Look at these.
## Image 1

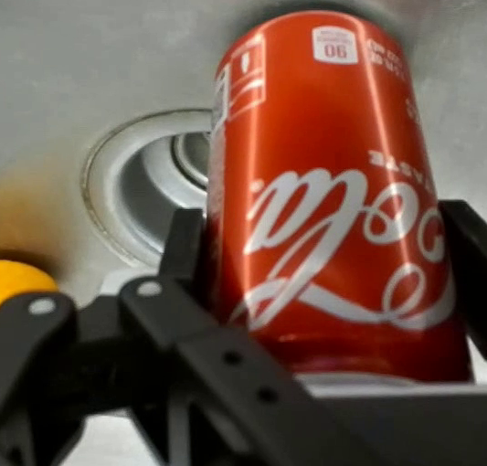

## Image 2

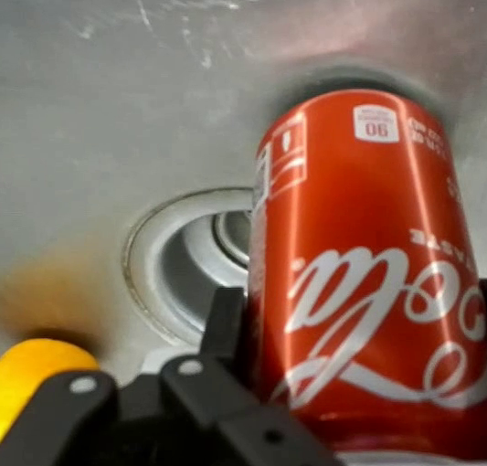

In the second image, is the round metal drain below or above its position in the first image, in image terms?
below

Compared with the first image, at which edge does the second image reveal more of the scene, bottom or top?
top

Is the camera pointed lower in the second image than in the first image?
no

